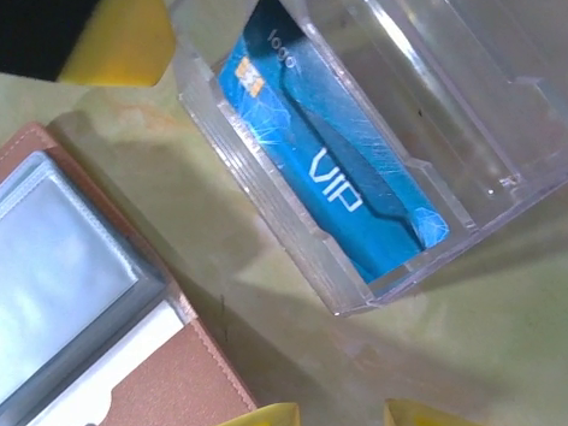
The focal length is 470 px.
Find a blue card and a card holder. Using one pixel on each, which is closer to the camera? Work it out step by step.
Blue card: at (360, 194), depth ~ 14.0 cm
Card holder: at (47, 284), depth ~ 16.9 cm
Compare the depths: 14.0 < 16.9
Answer: blue card
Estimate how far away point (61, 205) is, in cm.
16.9
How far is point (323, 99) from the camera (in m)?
0.13
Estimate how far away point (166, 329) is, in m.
0.17
